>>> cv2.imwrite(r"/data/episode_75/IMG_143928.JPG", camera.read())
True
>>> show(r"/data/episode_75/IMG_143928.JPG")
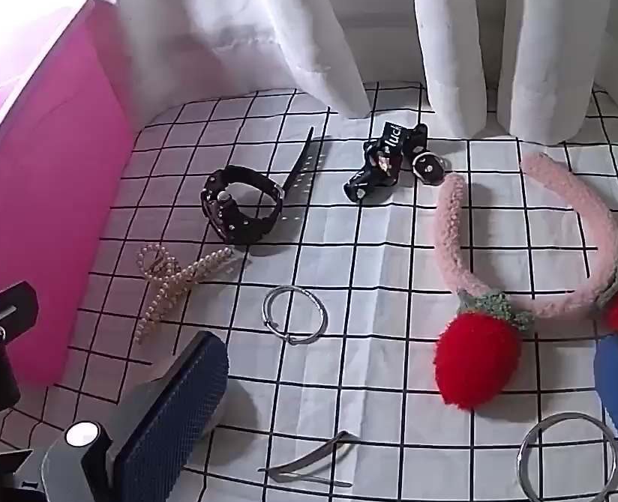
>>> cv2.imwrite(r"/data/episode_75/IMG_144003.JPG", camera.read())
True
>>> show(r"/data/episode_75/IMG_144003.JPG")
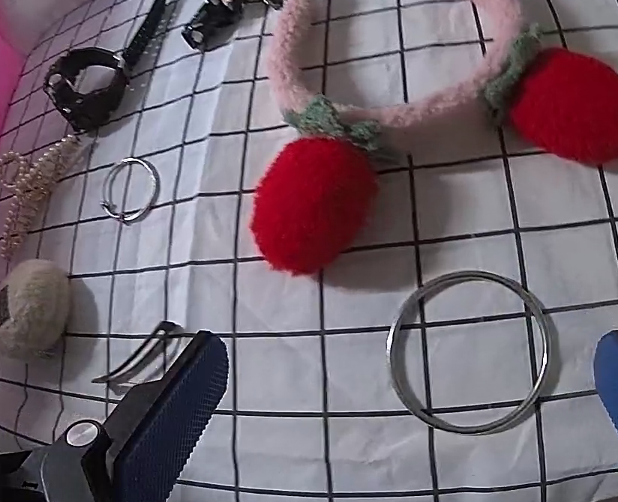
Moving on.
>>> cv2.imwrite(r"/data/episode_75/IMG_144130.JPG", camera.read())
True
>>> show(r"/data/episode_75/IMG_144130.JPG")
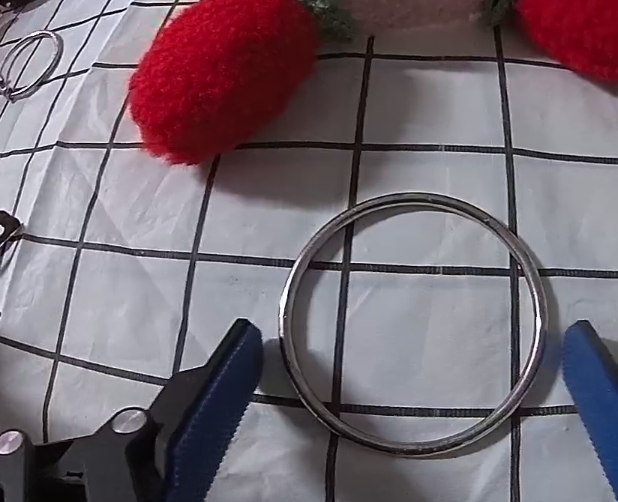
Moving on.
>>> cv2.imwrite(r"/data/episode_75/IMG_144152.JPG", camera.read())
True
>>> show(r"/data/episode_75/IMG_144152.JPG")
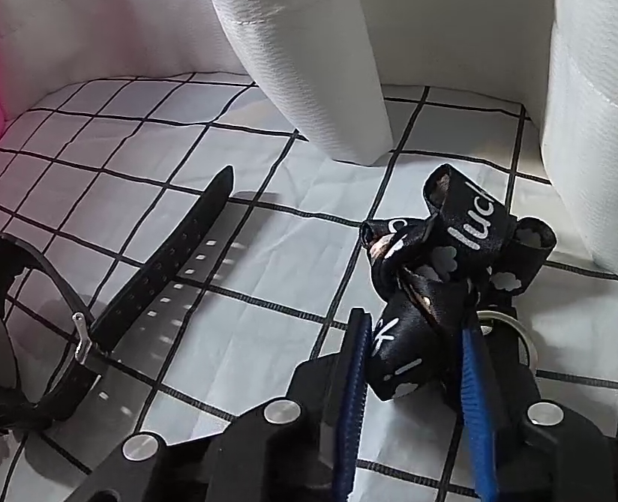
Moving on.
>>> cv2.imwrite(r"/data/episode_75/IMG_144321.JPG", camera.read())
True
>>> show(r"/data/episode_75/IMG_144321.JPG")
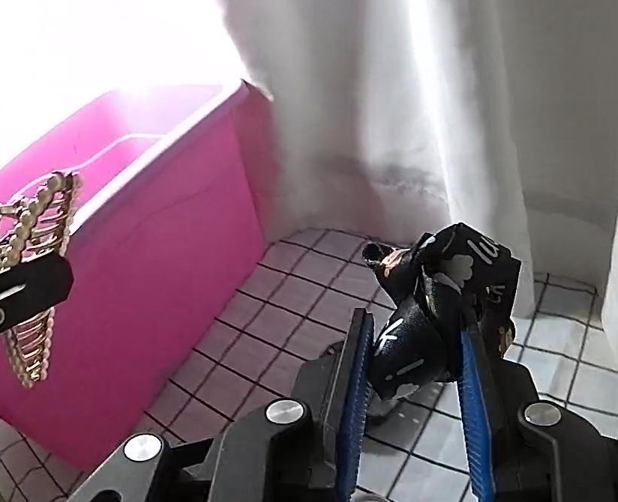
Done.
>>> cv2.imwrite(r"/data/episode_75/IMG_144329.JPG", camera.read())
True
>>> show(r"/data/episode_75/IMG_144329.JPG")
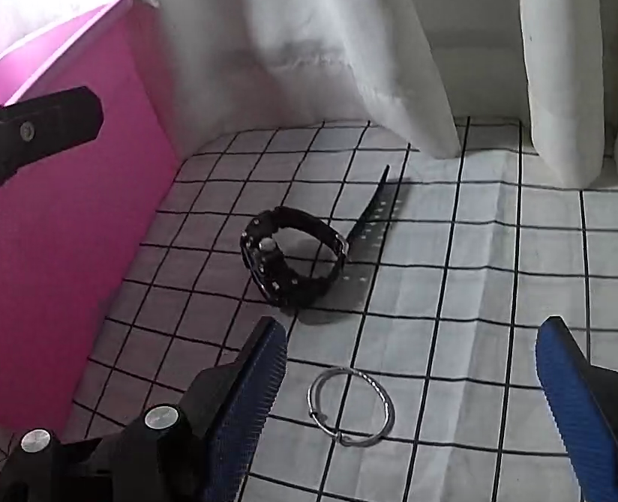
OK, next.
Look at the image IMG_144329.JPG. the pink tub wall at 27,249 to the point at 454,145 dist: 33.2 centimeters
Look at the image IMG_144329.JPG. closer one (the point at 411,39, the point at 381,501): The point at 381,501
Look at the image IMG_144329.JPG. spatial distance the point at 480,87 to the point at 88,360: 40.3 centimeters
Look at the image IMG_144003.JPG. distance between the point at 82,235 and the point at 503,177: 27.3 centimeters
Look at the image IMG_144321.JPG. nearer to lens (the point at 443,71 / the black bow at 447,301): The black bow at 447,301
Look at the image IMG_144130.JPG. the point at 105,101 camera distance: 17.1 centimeters
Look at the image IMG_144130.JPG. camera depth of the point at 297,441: 11.5 centimeters
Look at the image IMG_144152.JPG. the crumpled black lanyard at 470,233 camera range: 11.6 centimeters
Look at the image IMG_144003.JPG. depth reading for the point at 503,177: 20.4 centimeters
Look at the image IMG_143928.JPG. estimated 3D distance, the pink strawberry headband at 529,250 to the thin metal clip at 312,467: 23.4 centimeters
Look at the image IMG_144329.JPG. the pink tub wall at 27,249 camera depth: 28.1 centimeters
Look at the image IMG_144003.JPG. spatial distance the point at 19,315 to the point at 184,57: 21.1 centimeters
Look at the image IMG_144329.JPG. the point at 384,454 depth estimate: 23.6 centimeters
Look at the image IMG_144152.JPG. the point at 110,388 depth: 14.6 centimeters
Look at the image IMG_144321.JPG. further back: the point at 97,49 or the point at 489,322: The point at 97,49
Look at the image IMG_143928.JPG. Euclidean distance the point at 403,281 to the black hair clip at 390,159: 10.9 centimeters
